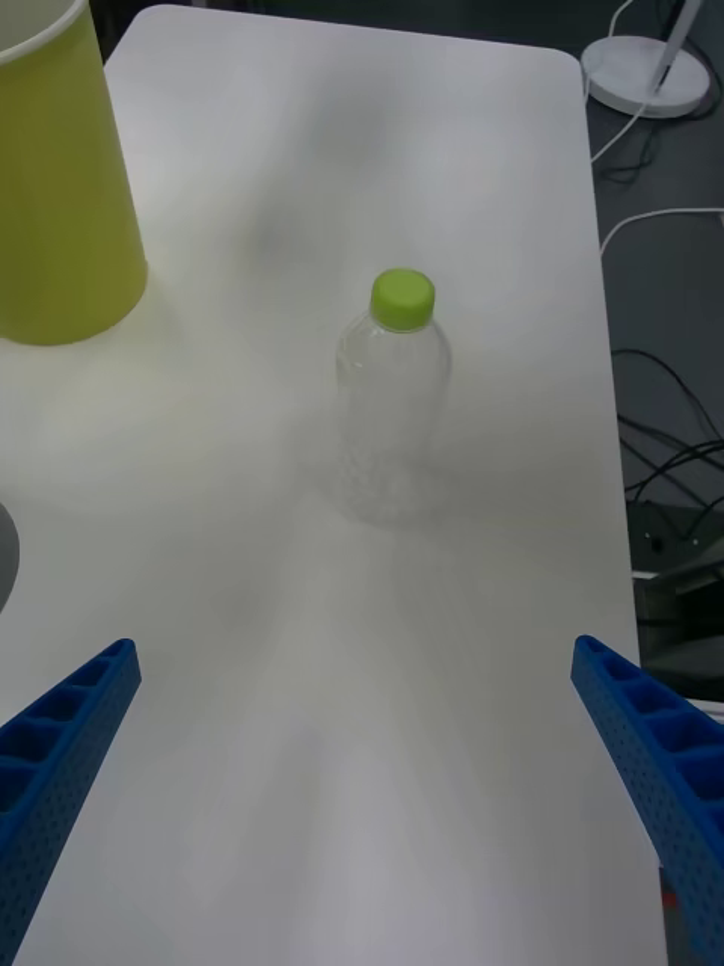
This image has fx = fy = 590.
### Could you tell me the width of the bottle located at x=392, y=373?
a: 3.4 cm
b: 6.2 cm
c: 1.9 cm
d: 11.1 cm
b

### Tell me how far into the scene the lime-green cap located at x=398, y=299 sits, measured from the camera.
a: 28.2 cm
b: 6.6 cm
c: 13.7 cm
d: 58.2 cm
a

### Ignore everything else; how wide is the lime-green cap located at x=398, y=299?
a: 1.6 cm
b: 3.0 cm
b

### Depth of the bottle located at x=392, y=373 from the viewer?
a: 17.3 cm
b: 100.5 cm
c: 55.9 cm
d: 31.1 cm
d

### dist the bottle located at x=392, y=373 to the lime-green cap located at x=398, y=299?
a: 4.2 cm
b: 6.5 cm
a

